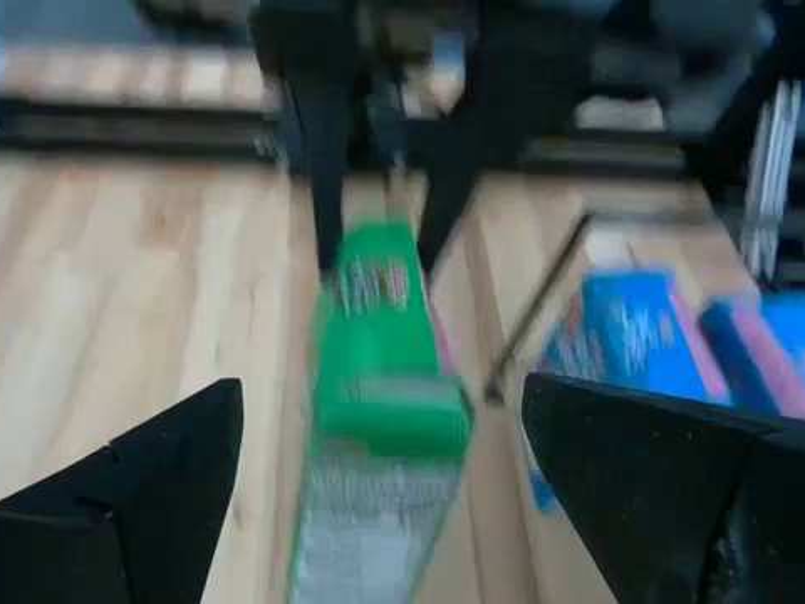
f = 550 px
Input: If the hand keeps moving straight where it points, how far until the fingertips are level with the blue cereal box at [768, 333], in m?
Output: around 0.115 m
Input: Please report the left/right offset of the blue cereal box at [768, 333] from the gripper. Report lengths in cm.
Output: 17.5 cm to the right
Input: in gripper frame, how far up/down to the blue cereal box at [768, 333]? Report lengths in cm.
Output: 3.3 cm down
